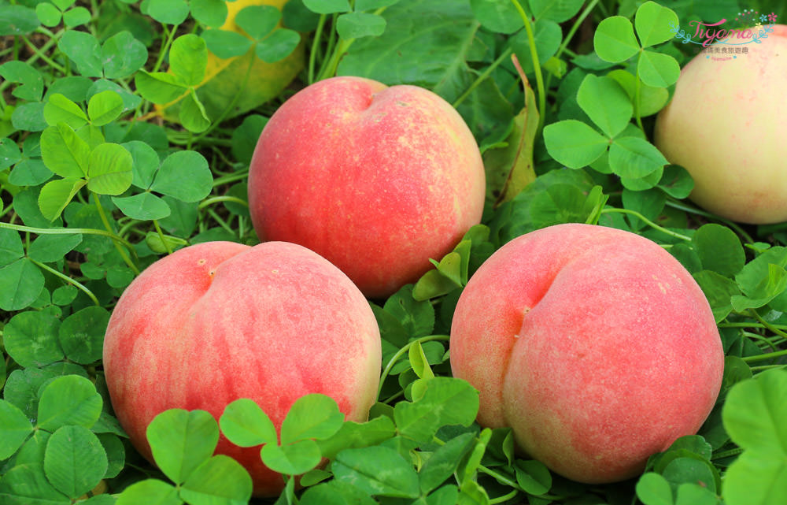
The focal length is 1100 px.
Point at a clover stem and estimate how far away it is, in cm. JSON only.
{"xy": [711, 216], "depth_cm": 40.2}
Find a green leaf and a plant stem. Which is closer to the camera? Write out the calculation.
Green leaf: pixel (377, 472), depth ≈ 28.2 cm
Plant stem: pixel (647, 222), depth ≈ 37.0 cm
Depths: 28.2 < 37.0
Closer: green leaf
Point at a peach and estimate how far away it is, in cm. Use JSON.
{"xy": [238, 339], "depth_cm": 29.9}
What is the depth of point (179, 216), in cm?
38.7
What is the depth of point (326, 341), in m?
0.306
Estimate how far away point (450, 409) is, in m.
0.290
